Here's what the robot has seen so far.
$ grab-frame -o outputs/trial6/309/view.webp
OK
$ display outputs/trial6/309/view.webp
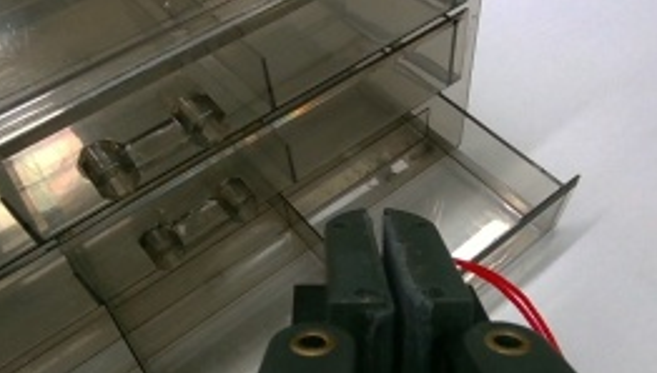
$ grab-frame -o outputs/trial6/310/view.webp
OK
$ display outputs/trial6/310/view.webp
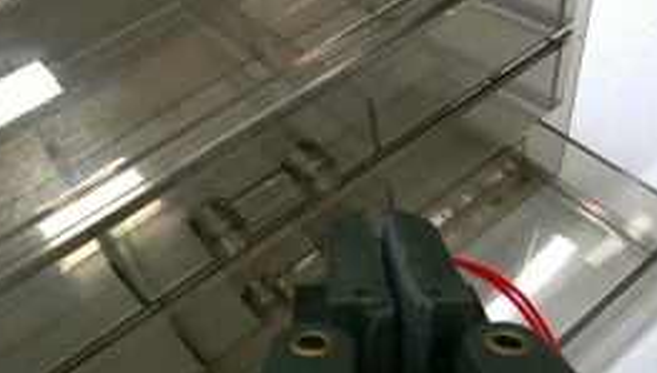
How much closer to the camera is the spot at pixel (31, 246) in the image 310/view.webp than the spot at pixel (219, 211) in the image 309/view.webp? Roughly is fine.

6 cm.

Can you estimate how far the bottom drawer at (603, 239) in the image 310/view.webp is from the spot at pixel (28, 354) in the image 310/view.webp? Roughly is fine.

Roughly 19 cm.

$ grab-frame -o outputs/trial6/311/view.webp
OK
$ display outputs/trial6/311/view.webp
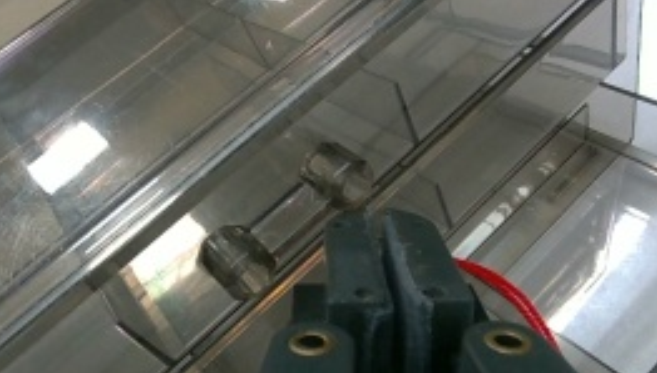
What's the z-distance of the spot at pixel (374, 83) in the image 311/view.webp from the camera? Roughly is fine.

Roughly 11 cm.

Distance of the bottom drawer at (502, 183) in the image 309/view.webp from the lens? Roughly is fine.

Roughly 21 cm.

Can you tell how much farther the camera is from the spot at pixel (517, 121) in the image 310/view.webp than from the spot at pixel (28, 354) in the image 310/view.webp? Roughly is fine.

Roughly 7 cm.

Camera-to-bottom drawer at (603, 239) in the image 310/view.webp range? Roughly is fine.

Roughly 20 cm.

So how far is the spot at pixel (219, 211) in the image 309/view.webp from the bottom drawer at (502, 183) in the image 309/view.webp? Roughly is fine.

Roughly 11 cm.

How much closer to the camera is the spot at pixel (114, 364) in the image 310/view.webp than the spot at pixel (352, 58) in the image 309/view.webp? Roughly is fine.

4 cm.

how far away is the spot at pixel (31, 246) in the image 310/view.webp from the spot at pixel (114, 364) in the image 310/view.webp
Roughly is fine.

Roughly 4 cm.

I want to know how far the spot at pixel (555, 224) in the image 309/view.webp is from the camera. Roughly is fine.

Roughly 20 cm.

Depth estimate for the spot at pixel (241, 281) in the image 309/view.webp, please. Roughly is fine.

Roughly 20 cm.

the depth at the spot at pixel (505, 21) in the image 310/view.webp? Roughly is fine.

Roughly 15 cm.

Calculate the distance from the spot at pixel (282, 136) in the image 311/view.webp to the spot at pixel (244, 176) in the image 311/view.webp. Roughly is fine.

Roughly 1 cm.

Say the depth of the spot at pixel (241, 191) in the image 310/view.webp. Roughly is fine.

Roughly 12 cm.

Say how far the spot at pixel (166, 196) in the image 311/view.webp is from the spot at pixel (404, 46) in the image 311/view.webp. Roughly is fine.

Roughly 5 cm.

